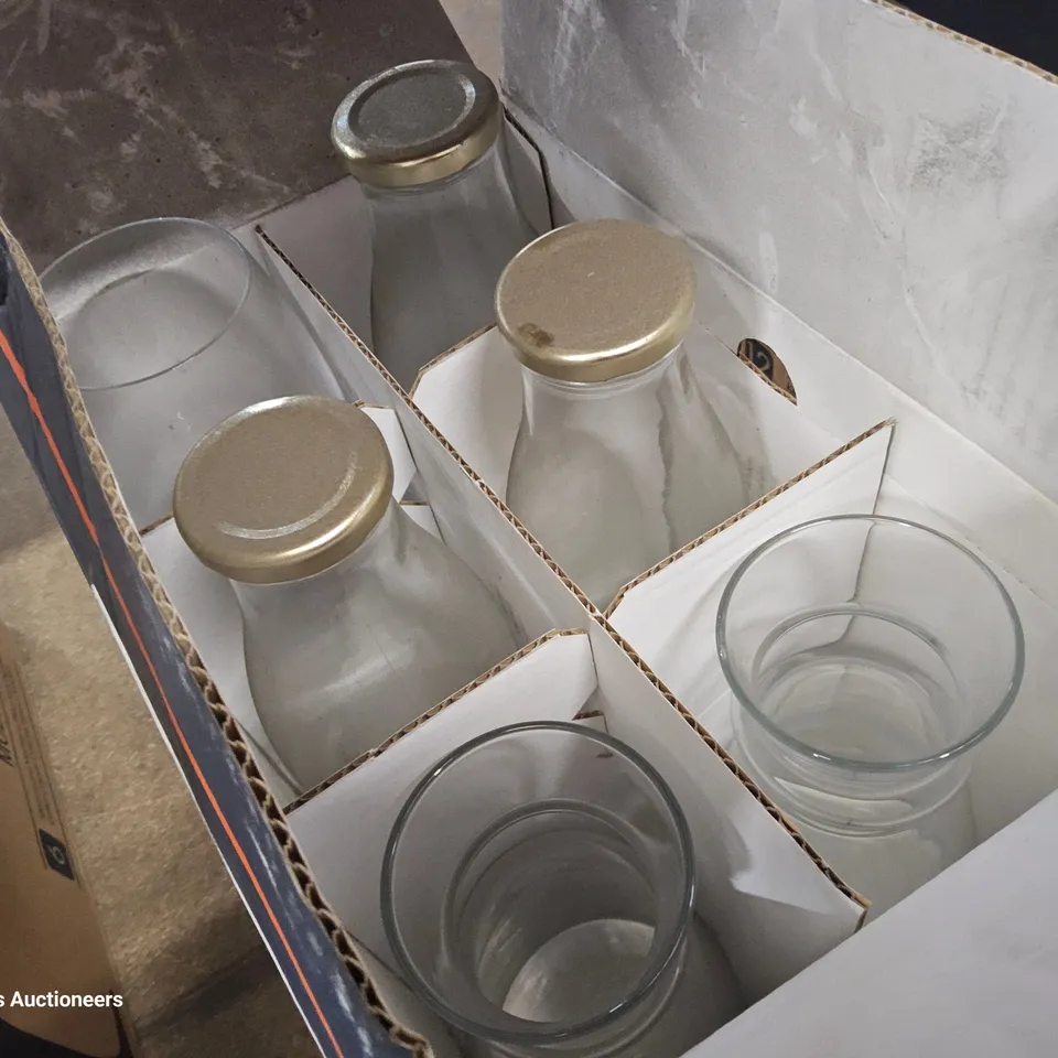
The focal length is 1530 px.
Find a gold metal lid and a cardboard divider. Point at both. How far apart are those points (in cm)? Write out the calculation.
Gold metal lid: pixel (283, 489), depth ~ 35.8 cm
Cardboard divider: pixel (634, 705), depth ~ 37.1 cm
Gap across the image ~ 9.8 cm
Depth gap = 37.1 - 35.8 = 1.3 cm
Straight-line distance = sqrt(gap across the image**2 + depth gap**2) = sqrt(9.8**2 + 1.3**2) = 9.9 cm
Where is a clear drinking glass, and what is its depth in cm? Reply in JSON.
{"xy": [868, 690], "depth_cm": 42.9}
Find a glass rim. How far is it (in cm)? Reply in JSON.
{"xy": [528, 1025], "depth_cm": 31.2}
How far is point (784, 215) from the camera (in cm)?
40.0
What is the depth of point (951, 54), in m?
0.329
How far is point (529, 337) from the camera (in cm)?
37.4
